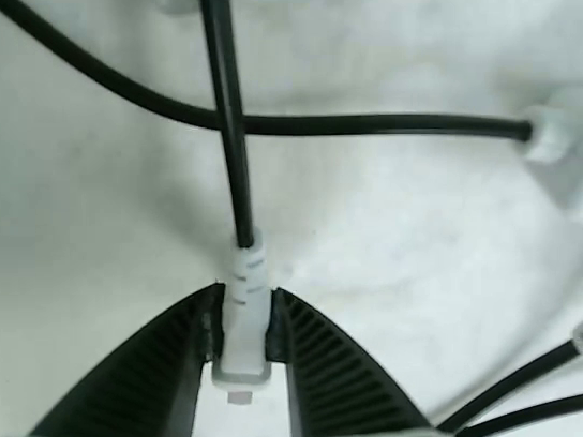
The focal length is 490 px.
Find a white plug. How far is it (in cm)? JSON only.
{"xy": [242, 368], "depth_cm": 11.7}
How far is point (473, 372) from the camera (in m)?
0.15
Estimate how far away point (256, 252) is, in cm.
11.1
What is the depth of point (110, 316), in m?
0.14
